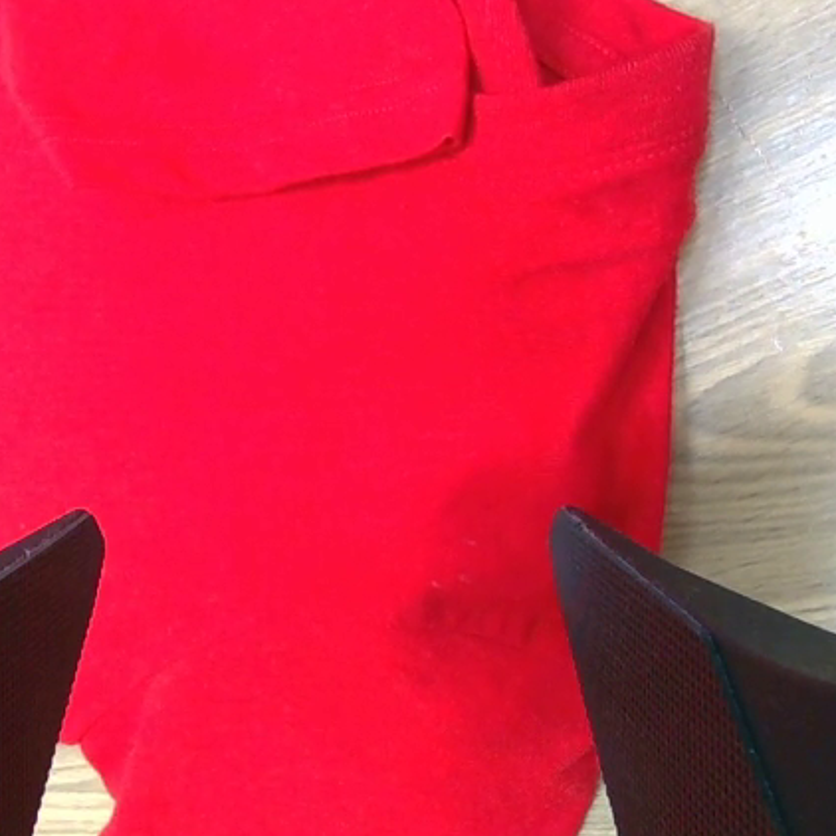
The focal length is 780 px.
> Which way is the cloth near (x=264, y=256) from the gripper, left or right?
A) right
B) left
B) left
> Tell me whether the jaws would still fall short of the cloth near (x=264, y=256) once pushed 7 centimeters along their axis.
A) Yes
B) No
A) Yes
